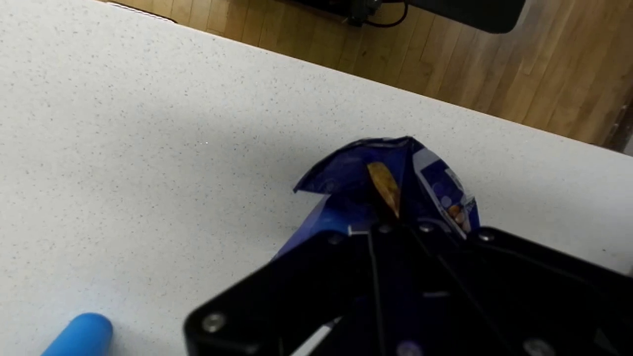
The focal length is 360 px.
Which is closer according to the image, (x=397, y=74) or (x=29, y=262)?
(x=29, y=262)

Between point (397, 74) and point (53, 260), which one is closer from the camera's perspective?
point (53, 260)

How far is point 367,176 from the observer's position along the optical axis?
0.532 ft

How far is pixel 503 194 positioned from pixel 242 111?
16.26 inches

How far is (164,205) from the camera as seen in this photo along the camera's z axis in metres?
0.488

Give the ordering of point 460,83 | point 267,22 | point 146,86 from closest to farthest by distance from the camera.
point 146,86 < point 267,22 < point 460,83

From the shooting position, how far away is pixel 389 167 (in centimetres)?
16.2

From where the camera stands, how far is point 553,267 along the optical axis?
0.103 m

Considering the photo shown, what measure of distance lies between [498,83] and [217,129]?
121.5cm

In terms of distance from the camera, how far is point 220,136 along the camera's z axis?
0.470 meters

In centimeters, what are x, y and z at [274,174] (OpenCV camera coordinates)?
(-6.1, -0.5, 49.9)

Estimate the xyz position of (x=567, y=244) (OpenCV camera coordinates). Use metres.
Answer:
(0.421, 0.112, 0.613)

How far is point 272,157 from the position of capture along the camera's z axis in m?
0.490

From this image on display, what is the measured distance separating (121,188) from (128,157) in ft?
0.146

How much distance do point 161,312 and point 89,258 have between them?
128 mm

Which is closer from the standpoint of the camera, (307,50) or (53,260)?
(53,260)

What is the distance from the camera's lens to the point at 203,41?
0.430 meters

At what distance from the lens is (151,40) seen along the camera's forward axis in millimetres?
421

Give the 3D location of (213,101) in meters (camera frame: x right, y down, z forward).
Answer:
(-0.132, -0.097, 0.454)

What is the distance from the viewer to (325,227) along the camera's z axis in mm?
156

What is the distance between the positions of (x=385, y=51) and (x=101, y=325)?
1.113 m

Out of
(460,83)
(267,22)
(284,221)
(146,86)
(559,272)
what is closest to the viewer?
(559,272)

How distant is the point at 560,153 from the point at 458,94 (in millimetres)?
829
